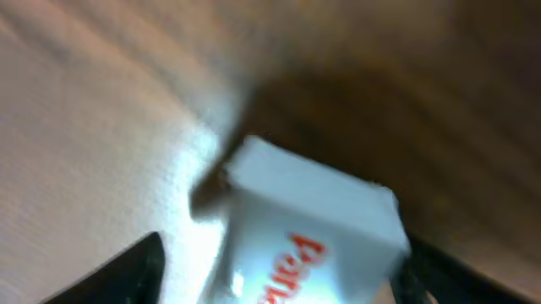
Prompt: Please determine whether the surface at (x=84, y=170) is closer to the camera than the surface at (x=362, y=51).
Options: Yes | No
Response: No

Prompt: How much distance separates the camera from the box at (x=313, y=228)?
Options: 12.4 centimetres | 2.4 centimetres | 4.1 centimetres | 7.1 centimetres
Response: 7.1 centimetres

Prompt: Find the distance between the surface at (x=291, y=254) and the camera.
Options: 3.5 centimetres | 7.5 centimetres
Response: 7.5 centimetres

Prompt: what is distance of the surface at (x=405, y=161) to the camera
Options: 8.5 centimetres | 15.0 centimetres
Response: 8.5 centimetres

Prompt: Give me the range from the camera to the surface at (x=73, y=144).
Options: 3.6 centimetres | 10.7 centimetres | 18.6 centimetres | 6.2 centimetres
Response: 10.7 centimetres

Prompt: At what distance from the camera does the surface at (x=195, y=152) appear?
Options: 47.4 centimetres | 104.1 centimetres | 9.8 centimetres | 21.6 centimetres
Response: 9.8 centimetres

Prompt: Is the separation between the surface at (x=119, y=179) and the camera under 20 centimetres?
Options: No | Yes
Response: Yes

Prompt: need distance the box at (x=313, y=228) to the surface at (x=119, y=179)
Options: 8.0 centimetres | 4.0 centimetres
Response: 8.0 centimetres

